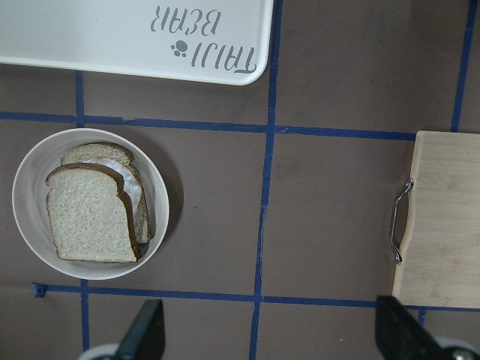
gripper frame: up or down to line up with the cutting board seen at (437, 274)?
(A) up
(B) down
B
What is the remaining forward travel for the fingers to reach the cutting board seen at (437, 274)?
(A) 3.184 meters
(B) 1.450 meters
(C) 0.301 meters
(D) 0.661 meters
C
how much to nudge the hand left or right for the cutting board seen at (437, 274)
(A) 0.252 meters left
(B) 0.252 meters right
B
